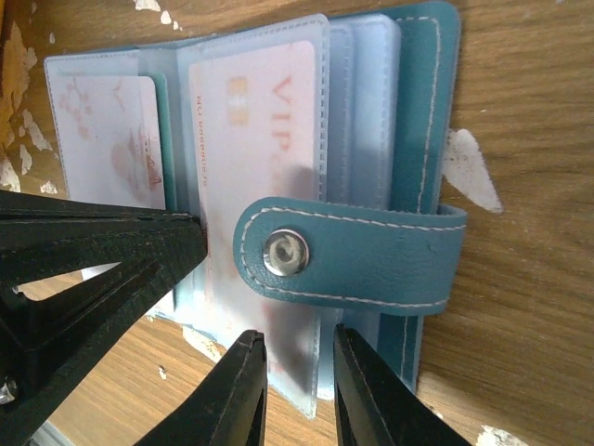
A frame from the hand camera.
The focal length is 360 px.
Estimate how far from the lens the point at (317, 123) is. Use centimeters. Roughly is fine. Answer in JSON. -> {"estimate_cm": 8}
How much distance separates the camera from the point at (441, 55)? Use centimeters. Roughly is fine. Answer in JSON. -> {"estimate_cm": 7}
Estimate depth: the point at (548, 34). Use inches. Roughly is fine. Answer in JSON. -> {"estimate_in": 3}
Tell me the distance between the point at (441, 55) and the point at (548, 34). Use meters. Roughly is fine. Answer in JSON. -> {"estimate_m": 0.02}
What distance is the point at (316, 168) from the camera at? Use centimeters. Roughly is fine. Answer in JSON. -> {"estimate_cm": 8}
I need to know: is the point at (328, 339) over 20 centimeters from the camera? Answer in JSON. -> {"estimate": false}
